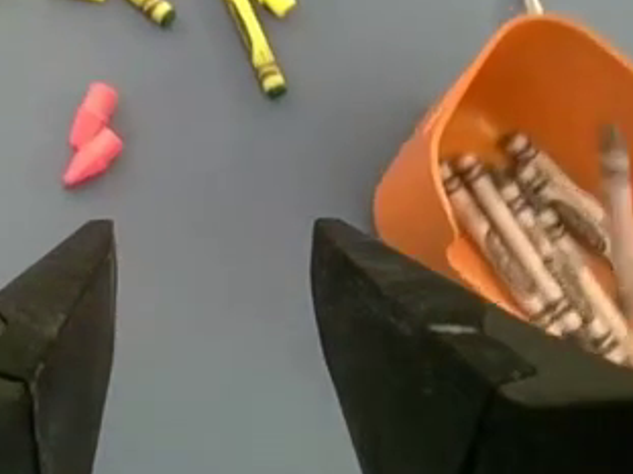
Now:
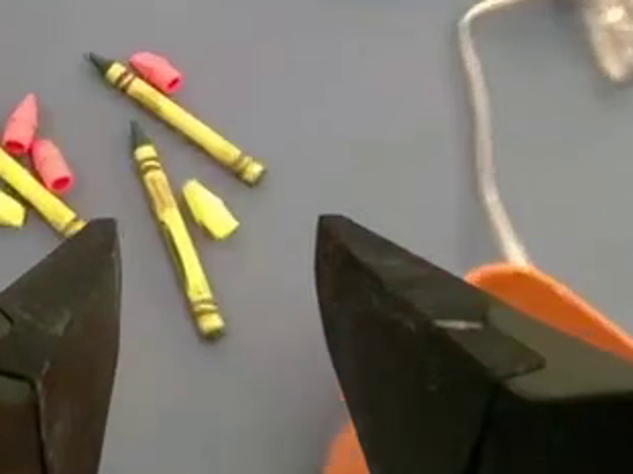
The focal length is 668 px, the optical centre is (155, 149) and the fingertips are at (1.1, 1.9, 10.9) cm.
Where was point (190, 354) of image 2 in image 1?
[254, 108]
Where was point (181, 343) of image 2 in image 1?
[248, 98]
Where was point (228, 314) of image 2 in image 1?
[290, 75]
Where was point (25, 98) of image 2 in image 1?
out of view
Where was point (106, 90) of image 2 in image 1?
out of view
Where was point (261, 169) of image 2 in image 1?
out of view
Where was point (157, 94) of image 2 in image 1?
out of view
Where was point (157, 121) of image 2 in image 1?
out of view
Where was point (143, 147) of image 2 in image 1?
out of view
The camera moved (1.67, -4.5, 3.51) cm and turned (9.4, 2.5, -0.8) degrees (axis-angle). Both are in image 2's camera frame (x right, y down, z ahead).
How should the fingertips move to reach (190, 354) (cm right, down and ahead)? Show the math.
Match in image 1: (254, 108)
Lens distortion: small
With the camera's turn undone = (254, 108) rotated by (-9.4, -2.5, 0.8) degrees = (224, 219)
Disparity in y = 219 − 354 = -135 px
Pixels from centre = 219 − 149 = 70 px
Depth = (focal length × move down − pixels from centre × move ahead) / disparity = (668 × (-4.5) − 70 × 3.51) / (-135) = (-3006 − 245.7) / (-135) = -3251.7 / (-135) = 24.1 cm
Right of the camera = (x − centre x) × depth / focal length = (190 − 155) × 24.1 / 668 = 1.3 cm
Down from the camera = (y − centre y) × depth / focal length = (354 − 149) × 24.1 / 668 = 7.4 cm
From the fingertips = (right, down, depth) − fingertips = (1.3, 7.4, 24.1) − (1.1, 1.9, 10.9) = (0.2, 5.5, 13.2) cm
Between the fingers? no
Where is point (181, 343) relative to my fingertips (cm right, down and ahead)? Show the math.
Match in image 1: (248, 98)
Lens distortion: small
With the camera's turn undone = (248, 98) rotated by (-9.4, -2.5, 0.8) degrees = (218, 209)
Disparity in y = 209 − 343 = -134 px
Pixels from centre = 209 − 149 = 60 px
Depth = (focal length × move down − pixels from centre × move ahead) / disparity = (668 × (-4.5) − 60 × 3.51) / (-134) = (-3006 − 210.6) / (-134) = -3216.6 / (-134) = 24.0 cm
Right of the camera = (x − centre x) × depth / focal length = (181 − 155) × 24.0 / 668 = 0.9 cm
Down from the camera = (y − centre y) × depth / focal length = (343 − 149) × 24.0 / 668 = 7.0 cm
From the fingertips = (right, down, depth) − fingertips = (0.9, 7.0, 24.0) − (1.1, 1.9, 10.9) = (-0.2, 5.1, 13.1) cm
Between the fingers? no
